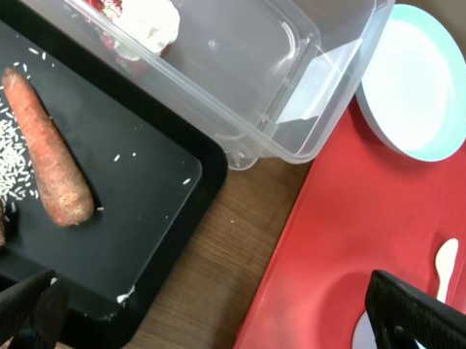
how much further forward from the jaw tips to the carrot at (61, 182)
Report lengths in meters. ~0.130 m
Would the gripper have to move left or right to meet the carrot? Left
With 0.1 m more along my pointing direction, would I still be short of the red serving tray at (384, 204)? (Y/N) Y
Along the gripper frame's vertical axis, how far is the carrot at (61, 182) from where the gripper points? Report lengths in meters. Down: 0.032 m
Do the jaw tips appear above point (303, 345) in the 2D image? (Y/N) Y
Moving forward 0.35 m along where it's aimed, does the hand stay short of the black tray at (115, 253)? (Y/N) N
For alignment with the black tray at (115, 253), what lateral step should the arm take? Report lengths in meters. Left: 0.087 m
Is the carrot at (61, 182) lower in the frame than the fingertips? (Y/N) N
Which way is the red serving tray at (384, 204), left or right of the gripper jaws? Right
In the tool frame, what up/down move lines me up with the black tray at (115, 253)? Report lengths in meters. Down: 0.107 m
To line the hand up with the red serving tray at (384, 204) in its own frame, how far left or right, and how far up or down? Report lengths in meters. Right: 0.204 m; down: 0.126 m
